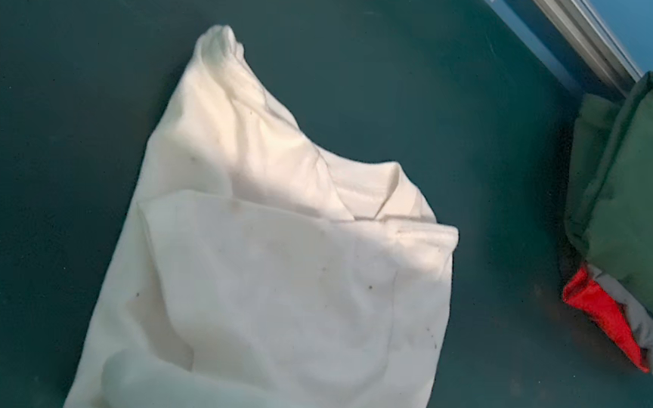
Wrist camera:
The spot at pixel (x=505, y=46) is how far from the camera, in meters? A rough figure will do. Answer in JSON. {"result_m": 0.55}
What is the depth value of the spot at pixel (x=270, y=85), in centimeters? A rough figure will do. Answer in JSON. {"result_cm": 34}
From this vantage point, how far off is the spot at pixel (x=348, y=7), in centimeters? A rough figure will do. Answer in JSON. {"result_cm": 40}
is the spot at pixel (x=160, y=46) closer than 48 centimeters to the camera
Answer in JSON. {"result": true}
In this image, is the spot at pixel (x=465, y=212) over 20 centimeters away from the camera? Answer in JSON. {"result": true}
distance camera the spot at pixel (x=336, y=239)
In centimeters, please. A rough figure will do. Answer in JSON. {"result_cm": 34}
